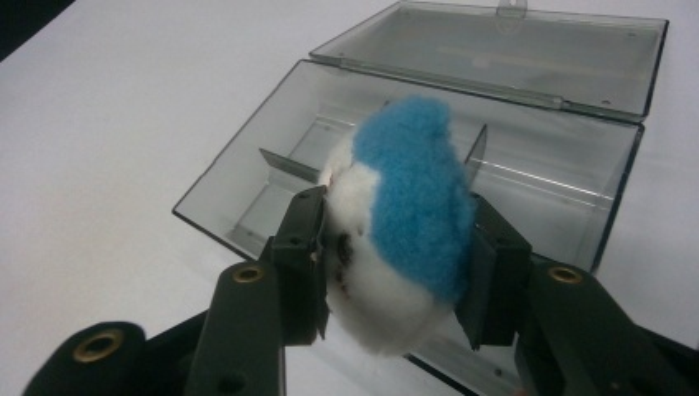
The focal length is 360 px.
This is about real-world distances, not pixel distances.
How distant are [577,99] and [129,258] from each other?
0.30 m

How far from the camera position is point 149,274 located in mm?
228

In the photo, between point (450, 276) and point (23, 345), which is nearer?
point (450, 276)

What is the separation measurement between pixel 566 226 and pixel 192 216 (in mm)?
192

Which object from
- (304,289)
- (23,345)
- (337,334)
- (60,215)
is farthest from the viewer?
(60,215)

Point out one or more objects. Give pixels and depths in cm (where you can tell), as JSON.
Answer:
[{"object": "clear compartment box", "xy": [248, 193]}, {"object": "blue-and-white pom-pom", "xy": [404, 226], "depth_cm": 8.0}]

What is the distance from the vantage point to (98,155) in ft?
1.02

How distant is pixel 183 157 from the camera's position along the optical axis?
279mm

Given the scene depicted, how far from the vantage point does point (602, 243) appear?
0.401ft

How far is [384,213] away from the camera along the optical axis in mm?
81

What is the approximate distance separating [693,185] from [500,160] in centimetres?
8.5

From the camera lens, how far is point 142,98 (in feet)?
1.12

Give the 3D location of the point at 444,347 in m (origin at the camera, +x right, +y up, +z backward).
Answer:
(0.042, -0.067, -0.159)

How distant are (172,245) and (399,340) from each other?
0.646 feet

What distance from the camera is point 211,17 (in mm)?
389

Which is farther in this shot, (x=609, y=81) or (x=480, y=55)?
(x=480, y=55)

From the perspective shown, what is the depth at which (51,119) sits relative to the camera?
0.37 m

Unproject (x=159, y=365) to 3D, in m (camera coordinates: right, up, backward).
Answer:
(-0.033, -0.029, -0.061)
